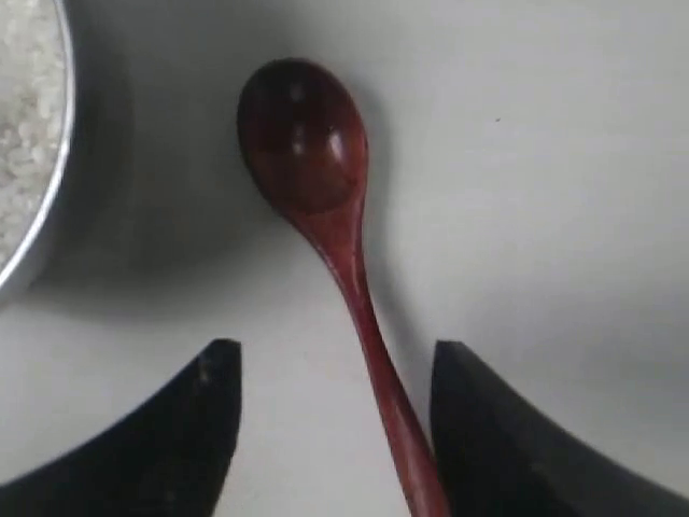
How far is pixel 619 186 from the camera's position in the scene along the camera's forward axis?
0.630 ft

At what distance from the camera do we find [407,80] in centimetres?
18.7

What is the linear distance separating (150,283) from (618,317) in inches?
6.52

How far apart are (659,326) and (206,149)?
6.83 inches

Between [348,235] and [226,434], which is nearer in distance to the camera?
[226,434]

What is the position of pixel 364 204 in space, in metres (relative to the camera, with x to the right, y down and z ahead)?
(0.007, -0.011, 0.180)

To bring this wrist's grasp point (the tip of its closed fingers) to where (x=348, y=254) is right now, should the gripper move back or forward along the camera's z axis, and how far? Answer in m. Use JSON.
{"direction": "forward", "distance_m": 0.057}

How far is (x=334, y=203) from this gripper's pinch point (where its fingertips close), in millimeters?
69

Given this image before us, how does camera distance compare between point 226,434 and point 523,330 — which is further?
point 523,330

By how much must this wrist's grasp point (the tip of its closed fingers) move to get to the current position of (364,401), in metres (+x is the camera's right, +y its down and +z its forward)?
(0.008, 0.026, 0.067)

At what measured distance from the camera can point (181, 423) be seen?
0.081 meters

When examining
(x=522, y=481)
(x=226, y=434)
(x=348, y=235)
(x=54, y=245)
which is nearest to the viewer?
(x=522, y=481)

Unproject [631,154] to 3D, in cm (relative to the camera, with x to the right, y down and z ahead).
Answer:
(10.4, -2.9, 19.2)

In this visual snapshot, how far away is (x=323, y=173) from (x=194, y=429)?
4.02 inches

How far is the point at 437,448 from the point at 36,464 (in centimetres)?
14.3

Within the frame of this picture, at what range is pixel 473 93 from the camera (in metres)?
0.189

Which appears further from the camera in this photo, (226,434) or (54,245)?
(54,245)

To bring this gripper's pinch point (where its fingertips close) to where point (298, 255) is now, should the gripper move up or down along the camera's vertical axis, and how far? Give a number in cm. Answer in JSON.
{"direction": "up", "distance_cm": 2.5}

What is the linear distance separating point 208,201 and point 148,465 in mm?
122

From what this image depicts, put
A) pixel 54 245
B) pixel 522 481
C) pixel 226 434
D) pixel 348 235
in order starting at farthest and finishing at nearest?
pixel 348 235, pixel 54 245, pixel 226 434, pixel 522 481

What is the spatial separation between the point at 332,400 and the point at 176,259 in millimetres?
73

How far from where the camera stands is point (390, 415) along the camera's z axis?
17.3cm

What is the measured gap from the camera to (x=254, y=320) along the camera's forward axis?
0.604ft

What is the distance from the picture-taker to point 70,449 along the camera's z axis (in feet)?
0.591

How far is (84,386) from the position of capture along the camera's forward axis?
180 millimetres

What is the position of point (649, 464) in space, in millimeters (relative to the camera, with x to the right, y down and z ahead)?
(111, 83, 194)

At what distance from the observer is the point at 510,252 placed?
19.0 cm
